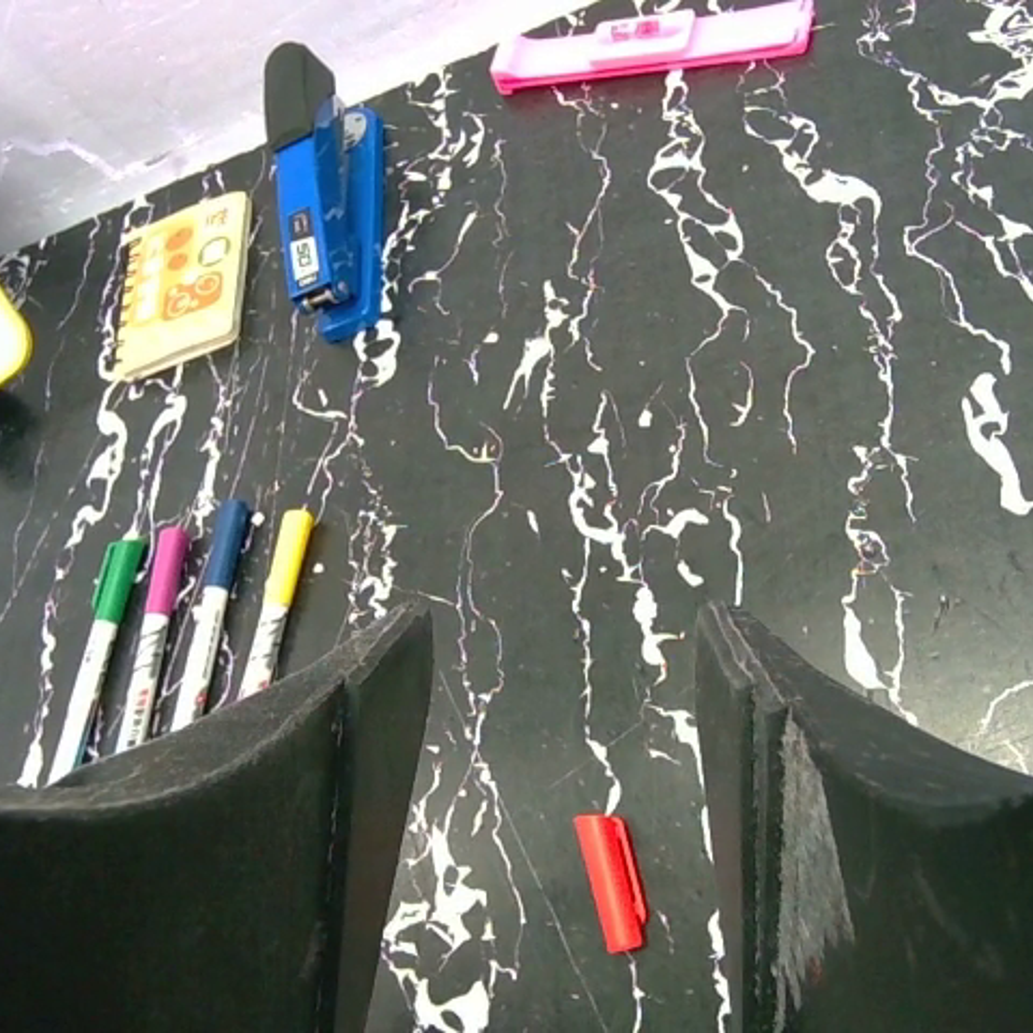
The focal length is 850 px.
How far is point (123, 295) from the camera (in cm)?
49.6
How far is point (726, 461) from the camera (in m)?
0.31
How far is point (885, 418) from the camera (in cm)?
29.5
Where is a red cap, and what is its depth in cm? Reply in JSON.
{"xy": [607, 876], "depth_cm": 26.2}
